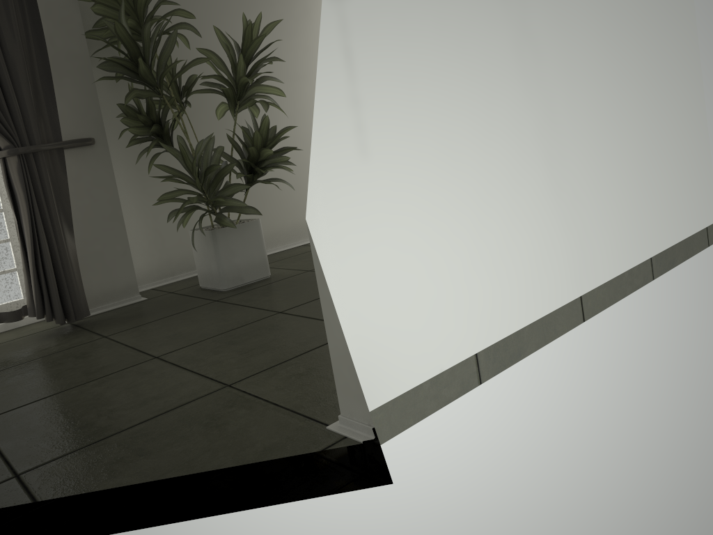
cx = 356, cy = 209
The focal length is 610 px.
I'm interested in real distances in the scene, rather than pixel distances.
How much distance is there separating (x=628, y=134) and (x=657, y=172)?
11.7 inches

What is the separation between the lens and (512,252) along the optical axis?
201 centimetres

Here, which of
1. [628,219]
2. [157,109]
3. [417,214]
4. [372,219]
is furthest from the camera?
[157,109]

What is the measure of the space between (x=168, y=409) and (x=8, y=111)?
1.90 metres

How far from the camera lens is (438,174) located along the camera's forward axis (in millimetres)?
1792

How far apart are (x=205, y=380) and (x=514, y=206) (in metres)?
1.18

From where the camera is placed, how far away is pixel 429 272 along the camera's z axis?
5.76 ft

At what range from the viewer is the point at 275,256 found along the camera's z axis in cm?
442

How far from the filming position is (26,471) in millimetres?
1589

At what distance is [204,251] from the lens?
139 inches

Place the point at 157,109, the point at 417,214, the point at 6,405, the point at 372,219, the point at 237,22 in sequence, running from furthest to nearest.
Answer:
1. the point at 237,22
2. the point at 157,109
3. the point at 6,405
4. the point at 417,214
5. the point at 372,219

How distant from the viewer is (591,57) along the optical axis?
2.37 metres

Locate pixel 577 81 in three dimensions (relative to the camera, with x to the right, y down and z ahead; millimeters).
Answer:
(826, -479, 2297)

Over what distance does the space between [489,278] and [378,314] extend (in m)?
0.47

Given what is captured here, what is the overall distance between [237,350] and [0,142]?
5.34 feet

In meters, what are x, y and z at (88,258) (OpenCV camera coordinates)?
(-1.51, 0.28, 3.45)

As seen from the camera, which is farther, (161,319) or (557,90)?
(161,319)

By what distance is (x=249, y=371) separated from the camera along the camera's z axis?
2062 millimetres

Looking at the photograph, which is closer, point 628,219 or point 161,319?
point 628,219

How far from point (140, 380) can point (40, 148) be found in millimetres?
1482

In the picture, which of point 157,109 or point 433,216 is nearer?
point 433,216

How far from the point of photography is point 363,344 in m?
1.59

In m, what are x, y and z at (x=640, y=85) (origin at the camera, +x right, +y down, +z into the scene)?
(1.21, -0.53, 2.62)
